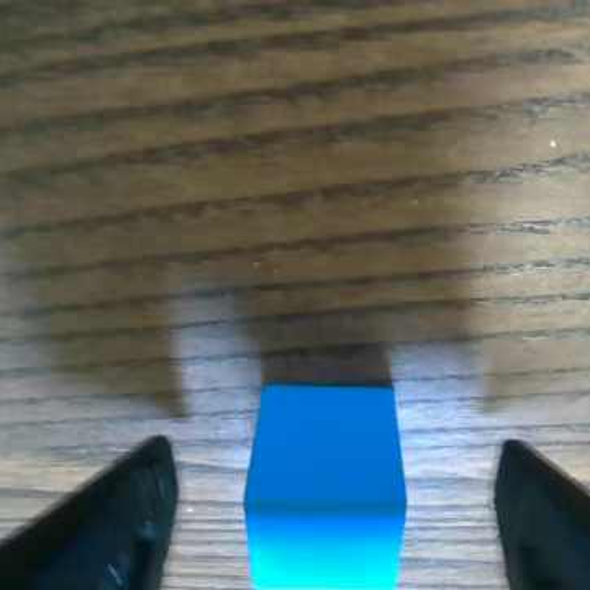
The blue cube at column 323, row 482 is located 1.5 centimetres from the end effector's fingertips.
